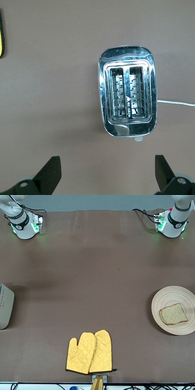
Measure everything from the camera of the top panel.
Input: Using the camera on my hand, how far up or down is the toaster at (128, 97) from where I point, in cm?
Output: 3.6 up
Input: Sideways move to line up with the toaster at (128, 97), please. Answer in cm.
Output: 3.9 right
